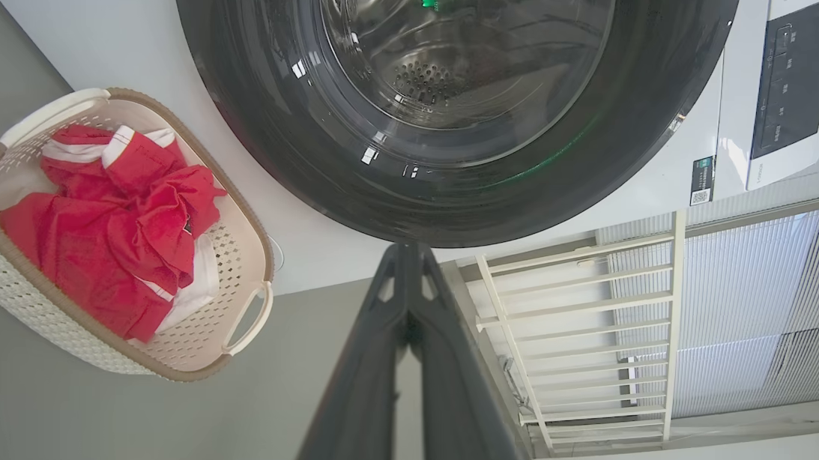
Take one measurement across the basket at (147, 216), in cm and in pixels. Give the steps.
Physical size ≈ 25.3 cm
Endpoints: (34, 330), (209, 155)
Apparent size = sqrt((209 - 34)^2 + (330 - 155)^2) = 247 px
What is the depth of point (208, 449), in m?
0.514
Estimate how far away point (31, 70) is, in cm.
37.5
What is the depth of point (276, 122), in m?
0.423
